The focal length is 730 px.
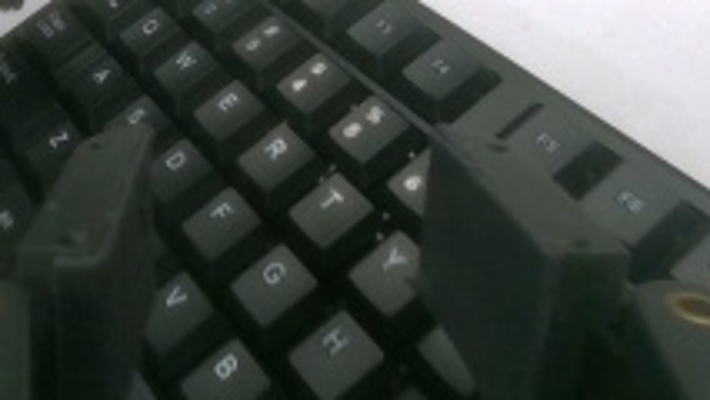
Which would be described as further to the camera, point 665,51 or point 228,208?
point 665,51

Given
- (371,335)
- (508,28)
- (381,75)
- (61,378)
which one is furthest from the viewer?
(508,28)

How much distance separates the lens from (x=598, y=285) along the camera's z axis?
76mm

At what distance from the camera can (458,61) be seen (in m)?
0.167

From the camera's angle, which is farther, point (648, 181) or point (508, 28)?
point (508, 28)

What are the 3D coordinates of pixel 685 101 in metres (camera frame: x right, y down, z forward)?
(0.075, -0.024, 0.182)

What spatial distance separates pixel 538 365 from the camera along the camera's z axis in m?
0.079

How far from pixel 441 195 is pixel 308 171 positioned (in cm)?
6.5

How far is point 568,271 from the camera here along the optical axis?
2.96 inches

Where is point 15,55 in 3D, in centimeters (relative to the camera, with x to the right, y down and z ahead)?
(-9.6, -4.1, 19.1)

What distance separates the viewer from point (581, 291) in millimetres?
76

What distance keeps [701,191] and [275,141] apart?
0.083m

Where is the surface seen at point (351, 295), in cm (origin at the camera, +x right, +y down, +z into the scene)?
(-0.1, 1.8, 14.6)

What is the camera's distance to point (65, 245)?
0.069m

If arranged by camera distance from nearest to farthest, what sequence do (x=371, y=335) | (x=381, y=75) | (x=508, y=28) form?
(x=371, y=335)
(x=381, y=75)
(x=508, y=28)

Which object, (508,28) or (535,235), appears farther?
(508,28)

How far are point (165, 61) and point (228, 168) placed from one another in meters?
0.039

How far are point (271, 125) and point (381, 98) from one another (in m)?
0.026

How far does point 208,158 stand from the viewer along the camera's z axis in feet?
0.557

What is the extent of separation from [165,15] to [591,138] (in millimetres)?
110

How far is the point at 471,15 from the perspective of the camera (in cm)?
20.3

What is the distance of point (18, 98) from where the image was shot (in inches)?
7.17
